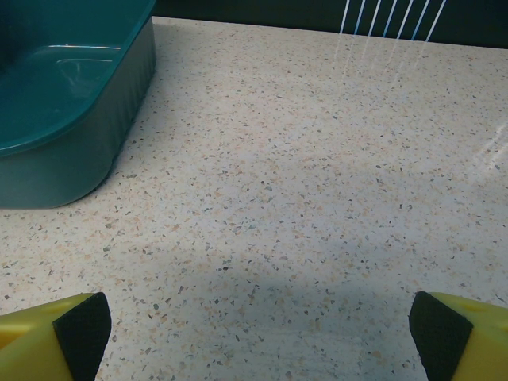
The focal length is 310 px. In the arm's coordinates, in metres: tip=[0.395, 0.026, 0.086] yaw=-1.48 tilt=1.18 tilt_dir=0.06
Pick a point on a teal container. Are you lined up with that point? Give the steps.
Teal container: at (63, 103)
Where the gripper would land, going straight down: (251, 369)
Offset right in the picture ≈ -0.170 m
Offset up in the picture ≈ 0.209 m
Picture right, in the arm's axes = (cos(yaw), sin(yaw)) = (cos(-1.48), sin(-1.48)) = (0.091, -0.996)
Picture up, in the arm's axes = (-sin(yaw), cos(yaw)) = (0.996, 0.091)
Move = offset right × picture right + offset up × picture up = -0.170 × (0.091, -0.996) + 0.209 × (0.996, 0.091) = (0.193, 0.188) m
New position = tip + move = (0.395, 0.026) + (0.193, 0.188) = (0.588, 0.214) m
Length of the move = √(0.193² + 0.188²) = 0.269 m
Lined up (within 0.02 m)? 0.269 ≥ 0.02, so no
